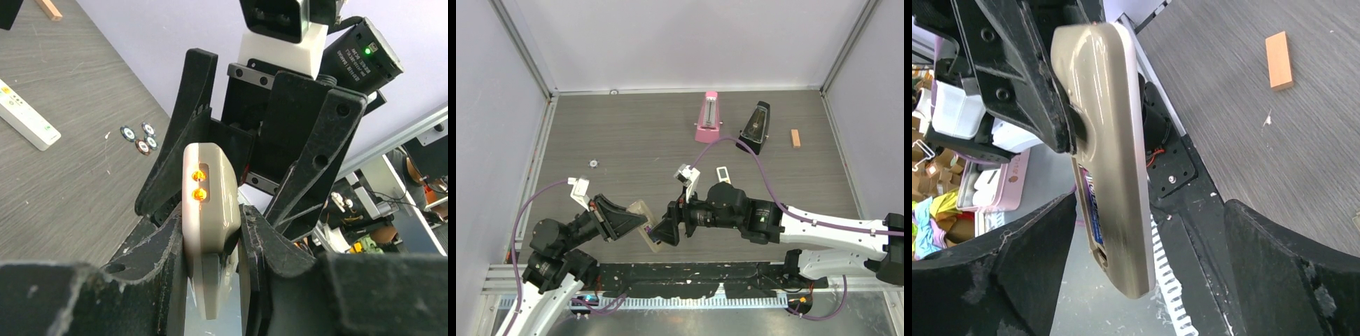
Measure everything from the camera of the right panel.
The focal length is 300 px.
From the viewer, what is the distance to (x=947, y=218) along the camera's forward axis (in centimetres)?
234.7

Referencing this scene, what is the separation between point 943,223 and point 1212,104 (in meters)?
2.48

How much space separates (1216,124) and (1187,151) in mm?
57

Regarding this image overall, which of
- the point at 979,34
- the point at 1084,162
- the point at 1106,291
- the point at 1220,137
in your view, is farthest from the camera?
the point at 1106,291

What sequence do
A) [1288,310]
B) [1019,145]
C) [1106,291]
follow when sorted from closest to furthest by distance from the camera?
[1288,310], [1106,291], [1019,145]

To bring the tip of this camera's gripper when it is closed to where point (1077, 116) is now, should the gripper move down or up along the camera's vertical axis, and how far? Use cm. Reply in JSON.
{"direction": "up", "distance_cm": 3.8}

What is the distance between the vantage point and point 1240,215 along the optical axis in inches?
4.64

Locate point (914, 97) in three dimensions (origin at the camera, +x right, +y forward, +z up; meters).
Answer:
(-0.775, 1.106, 0.248)

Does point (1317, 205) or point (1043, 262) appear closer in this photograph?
point (1043, 262)

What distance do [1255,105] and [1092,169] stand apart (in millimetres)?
320

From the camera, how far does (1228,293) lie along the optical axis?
0.34m

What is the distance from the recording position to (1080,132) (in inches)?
4.98

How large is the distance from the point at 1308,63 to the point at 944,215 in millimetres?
2607

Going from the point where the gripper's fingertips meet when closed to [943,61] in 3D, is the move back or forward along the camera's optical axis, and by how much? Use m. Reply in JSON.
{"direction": "forward", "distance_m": 0.126}

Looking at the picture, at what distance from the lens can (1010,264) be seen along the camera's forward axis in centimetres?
8.5

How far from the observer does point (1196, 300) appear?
36.2 cm

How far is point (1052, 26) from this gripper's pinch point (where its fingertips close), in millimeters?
109

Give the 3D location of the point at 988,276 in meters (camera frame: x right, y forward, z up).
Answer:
(-0.035, 0.074, -0.026)

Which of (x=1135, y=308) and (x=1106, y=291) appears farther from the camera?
(x=1106, y=291)

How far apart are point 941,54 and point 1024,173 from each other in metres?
0.43

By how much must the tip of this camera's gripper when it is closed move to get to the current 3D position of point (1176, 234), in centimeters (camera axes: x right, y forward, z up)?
(4.8, 25.4, -7.2)

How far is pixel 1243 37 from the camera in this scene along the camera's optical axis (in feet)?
1.40

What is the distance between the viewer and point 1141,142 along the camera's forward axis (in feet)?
0.40

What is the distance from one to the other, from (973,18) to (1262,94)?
33.7 cm

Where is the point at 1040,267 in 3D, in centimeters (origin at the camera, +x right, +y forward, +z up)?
(-3.3, 10.6, -3.4)

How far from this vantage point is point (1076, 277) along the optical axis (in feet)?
1.64
